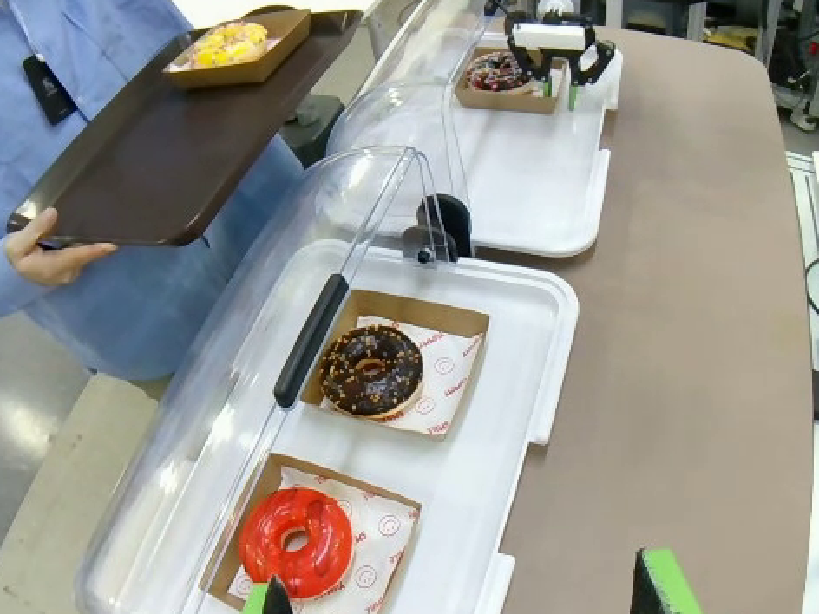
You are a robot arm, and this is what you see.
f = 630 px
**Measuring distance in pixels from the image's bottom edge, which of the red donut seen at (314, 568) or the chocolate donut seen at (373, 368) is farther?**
the chocolate donut

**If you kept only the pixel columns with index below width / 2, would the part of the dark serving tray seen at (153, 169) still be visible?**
yes

